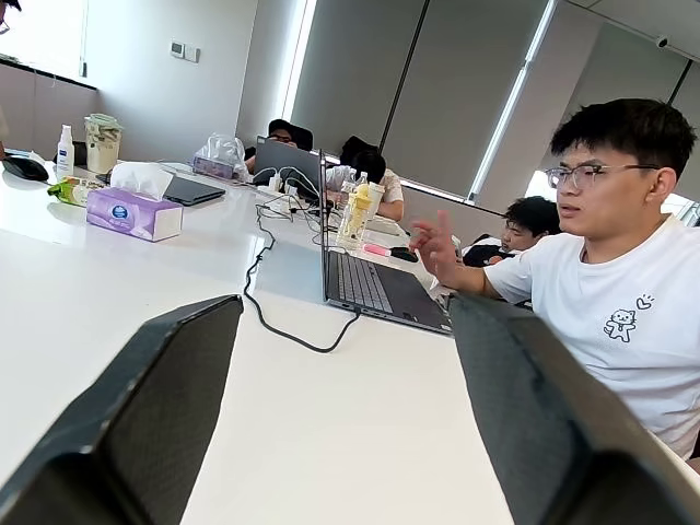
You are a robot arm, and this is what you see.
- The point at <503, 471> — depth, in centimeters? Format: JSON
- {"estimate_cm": 7.3}
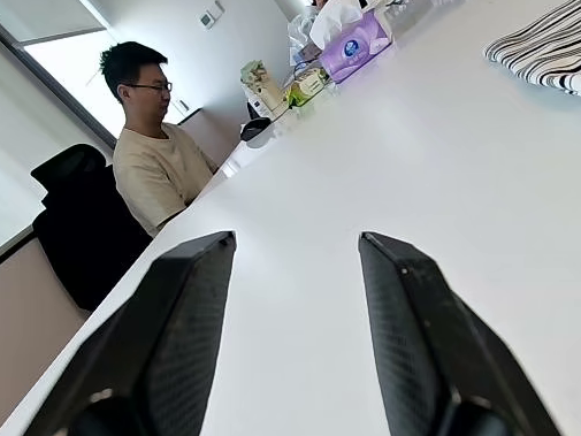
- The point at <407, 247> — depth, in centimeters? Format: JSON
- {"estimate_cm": 7.8}
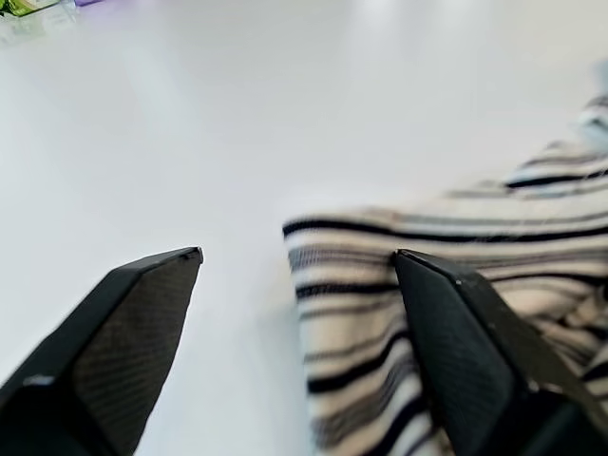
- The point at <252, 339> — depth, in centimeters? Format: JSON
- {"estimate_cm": 10.1}
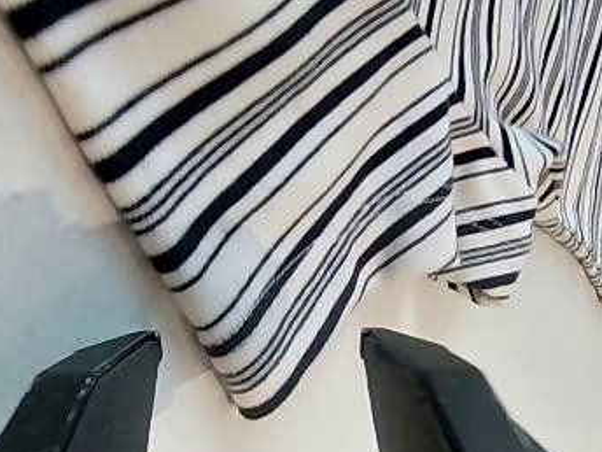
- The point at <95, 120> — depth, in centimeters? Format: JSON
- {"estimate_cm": 8.6}
